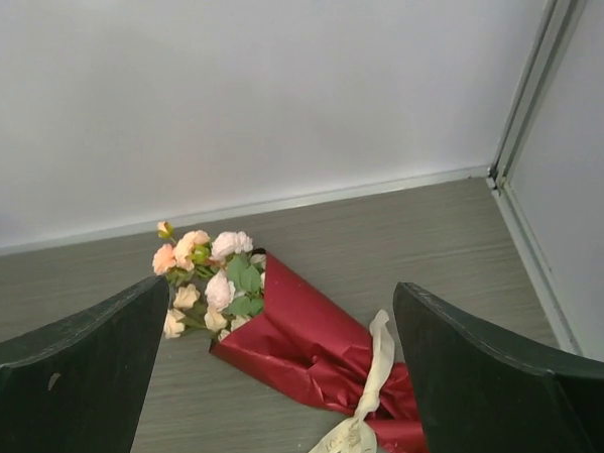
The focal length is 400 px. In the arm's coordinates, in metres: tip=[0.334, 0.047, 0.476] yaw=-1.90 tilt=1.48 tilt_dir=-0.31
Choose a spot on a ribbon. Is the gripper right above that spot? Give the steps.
Ribbon: at (352, 438)
Spot straight below the gripper: (354, 447)
Offset right in the image ≈ -0.002 m
Offset up in the image ≈ 0.009 m
Image right, in the arm's axes = (cos(yaw), sin(yaw)) = (cos(-1.90), sin(-1.90)) = (-0.323, -0.946)
Image up, in the arm's axes = (-sin(yaw), cos(yaw)) = (0.946, -0.323)
Move = offset right × image right + offset up × image up = -0.002 × (-0.323, -0.946) + 0.009 × (0.946, -0.323) = (0.009, -0.001) m
New position = tip + move = (0.334, 0.047) + (0.009, -0.001) = (0.343, 0.046) m
Distance to move = √(0.009² + (-0.001)²) = 0.009 m
Lined up (within 0.02 m)? 0.009 < 0.02, so yes
